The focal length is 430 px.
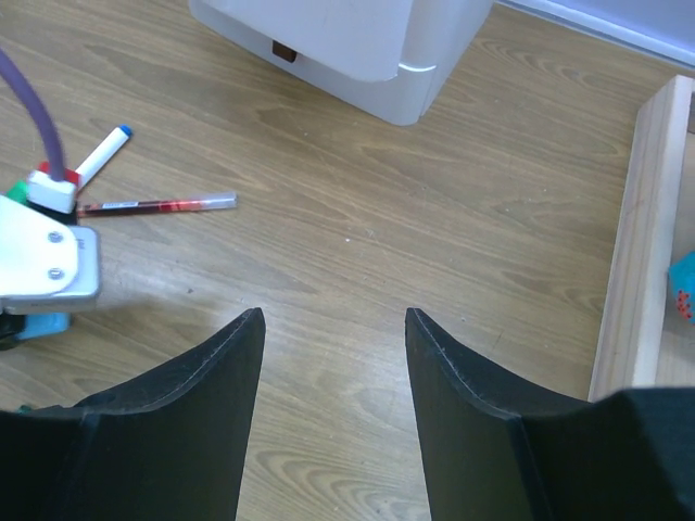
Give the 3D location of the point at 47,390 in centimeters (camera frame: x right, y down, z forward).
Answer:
(-23.7, 10.0, 32.9)

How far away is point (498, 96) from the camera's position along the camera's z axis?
43.3 centimetres

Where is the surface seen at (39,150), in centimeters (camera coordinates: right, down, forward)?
(-28.5, -10.3, 38.7)

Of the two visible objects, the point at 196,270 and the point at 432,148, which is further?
the point at 432,148

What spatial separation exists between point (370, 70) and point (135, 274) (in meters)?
0.257

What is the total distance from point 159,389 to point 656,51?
59.4cm

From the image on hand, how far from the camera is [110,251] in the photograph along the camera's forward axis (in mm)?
364

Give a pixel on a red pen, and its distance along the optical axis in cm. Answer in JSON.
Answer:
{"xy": [156, 205], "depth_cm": 37.0}

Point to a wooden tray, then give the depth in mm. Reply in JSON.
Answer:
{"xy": [635, 240], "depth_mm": 362}

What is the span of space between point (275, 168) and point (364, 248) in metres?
0.112

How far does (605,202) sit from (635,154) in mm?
59

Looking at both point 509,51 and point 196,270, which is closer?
point 196,270

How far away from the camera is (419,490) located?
32.4cm

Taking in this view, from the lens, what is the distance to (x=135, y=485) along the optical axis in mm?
62

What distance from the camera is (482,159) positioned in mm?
411

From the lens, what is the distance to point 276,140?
0.403 metres

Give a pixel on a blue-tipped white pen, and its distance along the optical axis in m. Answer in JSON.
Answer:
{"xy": [103, 147], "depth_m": 0.380}

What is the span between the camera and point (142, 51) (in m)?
0.424

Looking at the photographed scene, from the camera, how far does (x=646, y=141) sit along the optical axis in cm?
40.0

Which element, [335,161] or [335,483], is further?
[335,161]
